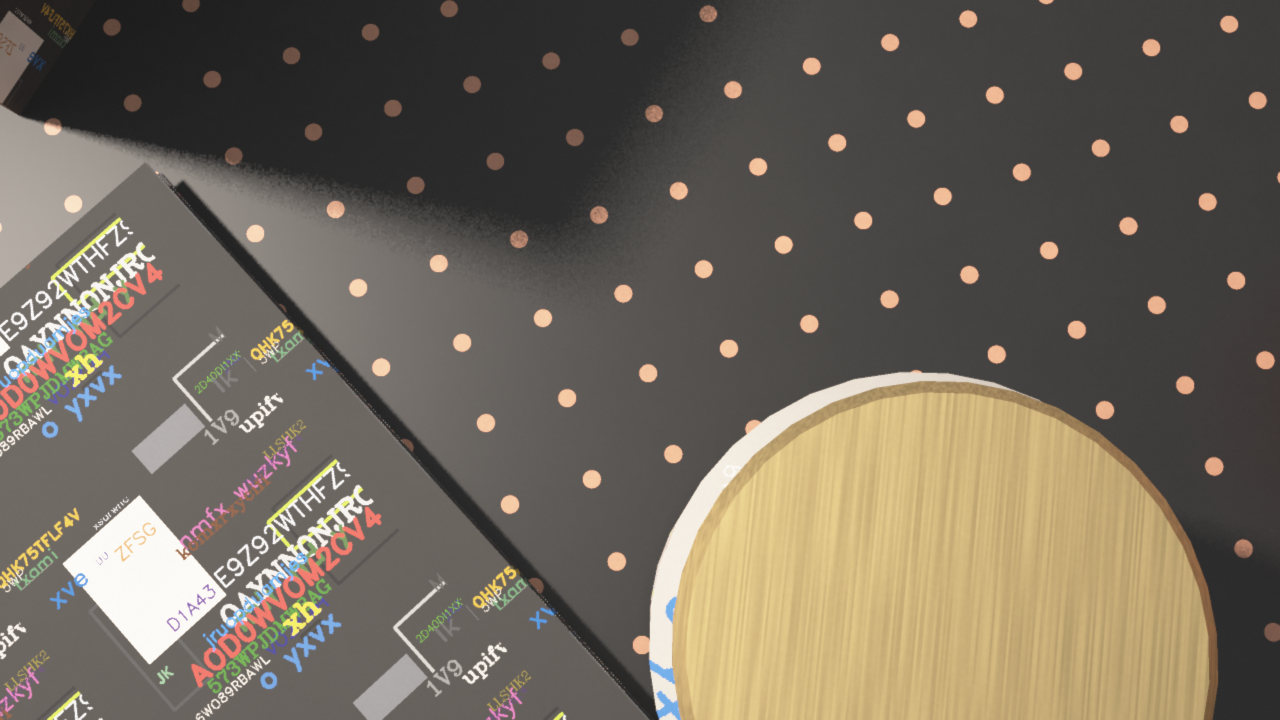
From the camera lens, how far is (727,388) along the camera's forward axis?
1.171ft

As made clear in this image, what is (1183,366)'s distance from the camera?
35.7 cm

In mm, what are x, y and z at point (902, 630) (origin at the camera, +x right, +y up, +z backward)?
(39, -40, -229)

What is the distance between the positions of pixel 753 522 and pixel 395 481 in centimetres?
13.4

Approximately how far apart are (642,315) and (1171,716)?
166 millimetres

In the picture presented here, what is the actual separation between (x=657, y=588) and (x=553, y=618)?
9.5 centimetres

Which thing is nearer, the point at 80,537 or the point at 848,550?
the point at 848,550

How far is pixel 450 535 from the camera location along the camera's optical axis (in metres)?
0.342

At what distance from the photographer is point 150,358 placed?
348 mm

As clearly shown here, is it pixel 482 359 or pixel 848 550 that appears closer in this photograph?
pixel 848 550

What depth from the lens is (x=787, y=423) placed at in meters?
0.250

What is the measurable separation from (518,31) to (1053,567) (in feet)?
0.651

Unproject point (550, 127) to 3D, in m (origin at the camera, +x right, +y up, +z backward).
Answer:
(-0.021, 0.055, -0.365)

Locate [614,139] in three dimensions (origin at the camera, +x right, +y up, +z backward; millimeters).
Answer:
(-6, 52, -365)

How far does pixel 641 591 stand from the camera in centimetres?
35.1

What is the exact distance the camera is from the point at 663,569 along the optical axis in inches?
9.82

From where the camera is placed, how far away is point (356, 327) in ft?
1.180

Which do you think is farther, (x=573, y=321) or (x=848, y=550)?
(x=573, y=321)

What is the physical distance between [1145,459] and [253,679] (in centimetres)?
20.7

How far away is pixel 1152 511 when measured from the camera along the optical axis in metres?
0.231

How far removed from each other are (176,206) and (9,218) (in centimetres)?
4.4
